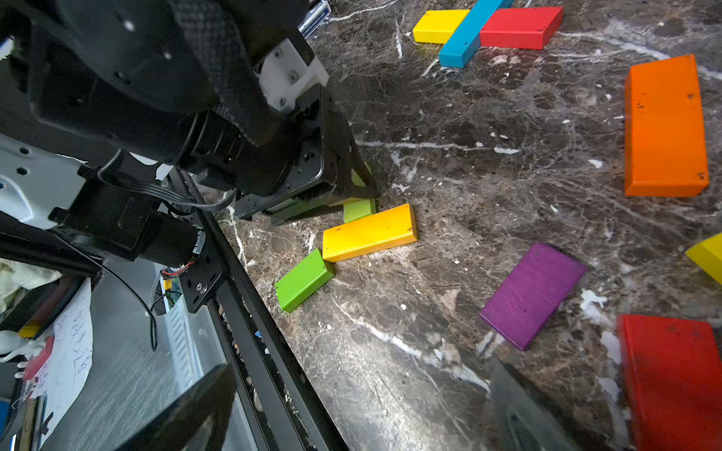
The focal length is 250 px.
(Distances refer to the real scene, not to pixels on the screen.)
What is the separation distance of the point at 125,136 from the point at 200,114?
3.1 centimetres

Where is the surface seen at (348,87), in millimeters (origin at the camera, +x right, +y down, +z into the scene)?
(-13, -190, 357)

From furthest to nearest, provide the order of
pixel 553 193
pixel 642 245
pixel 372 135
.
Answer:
1. pixel 372 135
2. pixel 553 193
3. pixel 642 245

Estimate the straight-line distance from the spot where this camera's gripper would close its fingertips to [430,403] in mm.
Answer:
104

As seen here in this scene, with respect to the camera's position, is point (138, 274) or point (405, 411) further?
point (138, 274)

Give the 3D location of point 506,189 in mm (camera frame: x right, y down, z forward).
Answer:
(116, -31, 197)

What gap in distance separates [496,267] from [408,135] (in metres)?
0.155

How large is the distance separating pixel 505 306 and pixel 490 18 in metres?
0.264

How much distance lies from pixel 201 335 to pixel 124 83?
301 millimetres

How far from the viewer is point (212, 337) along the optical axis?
29.6cm

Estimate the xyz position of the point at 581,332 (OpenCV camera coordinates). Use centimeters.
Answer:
(13.0, 5.4, 14.6)

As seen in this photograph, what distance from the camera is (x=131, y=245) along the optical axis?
301 mm

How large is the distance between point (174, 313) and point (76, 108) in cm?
33.1

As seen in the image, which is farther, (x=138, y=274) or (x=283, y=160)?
(x=138, y=274)

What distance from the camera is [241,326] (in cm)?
28.4

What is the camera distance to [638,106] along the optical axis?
16.2 centimetres

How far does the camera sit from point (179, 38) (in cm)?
6.6

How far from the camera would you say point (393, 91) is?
1.005ft

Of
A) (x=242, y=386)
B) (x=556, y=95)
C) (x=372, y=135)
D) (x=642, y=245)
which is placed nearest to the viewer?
(x=642, y=245)

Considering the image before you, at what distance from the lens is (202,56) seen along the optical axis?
68mm

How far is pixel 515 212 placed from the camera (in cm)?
18.8

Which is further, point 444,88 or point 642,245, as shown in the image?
point 444,88

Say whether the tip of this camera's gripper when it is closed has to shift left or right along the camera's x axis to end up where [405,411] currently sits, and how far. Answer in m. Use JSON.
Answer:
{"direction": "right", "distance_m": 0.033}

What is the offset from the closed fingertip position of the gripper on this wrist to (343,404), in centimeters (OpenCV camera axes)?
(-1.1, 7.4, 10.1)

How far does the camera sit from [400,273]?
21.5cm

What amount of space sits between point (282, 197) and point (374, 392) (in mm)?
149

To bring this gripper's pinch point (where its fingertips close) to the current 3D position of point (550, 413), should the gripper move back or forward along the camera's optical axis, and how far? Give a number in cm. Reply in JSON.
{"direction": "back", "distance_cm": 2.9}
